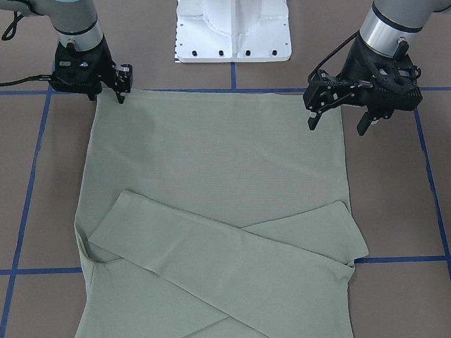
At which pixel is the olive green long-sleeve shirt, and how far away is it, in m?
(219, 251), 0.831 m
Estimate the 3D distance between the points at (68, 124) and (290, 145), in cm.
46.2
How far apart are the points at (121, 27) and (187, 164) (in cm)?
41.1
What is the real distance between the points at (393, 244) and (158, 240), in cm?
44.5
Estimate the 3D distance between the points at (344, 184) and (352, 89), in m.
0.256
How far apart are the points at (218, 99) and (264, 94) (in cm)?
10.1
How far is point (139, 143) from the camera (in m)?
0.928
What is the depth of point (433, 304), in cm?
81.9
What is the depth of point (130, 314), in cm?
78.2
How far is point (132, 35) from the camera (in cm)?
105.9
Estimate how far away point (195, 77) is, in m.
1.011
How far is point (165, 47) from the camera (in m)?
1.038
